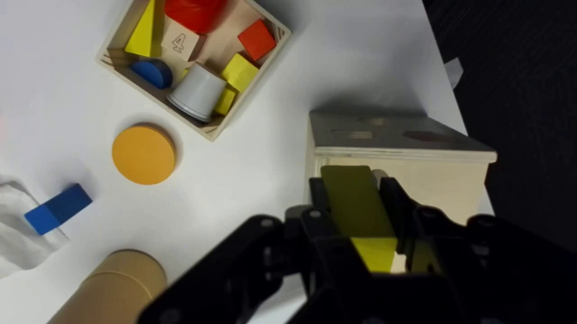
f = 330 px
> How broad is the blue block at (52,213)? A rough figure will do. Reply in plain English.
3 cm wide.
> So how far away from us is the box at (227,41) in this picture? A rough figure will do. Reply in plain English.
The box at (227,41) sits about 35 cm away.
> Distance of the plain yellow block at (143,45) from the lens? A rough figure will do. Reply in plain English.
Roughly 32 cm from the viewpoint.
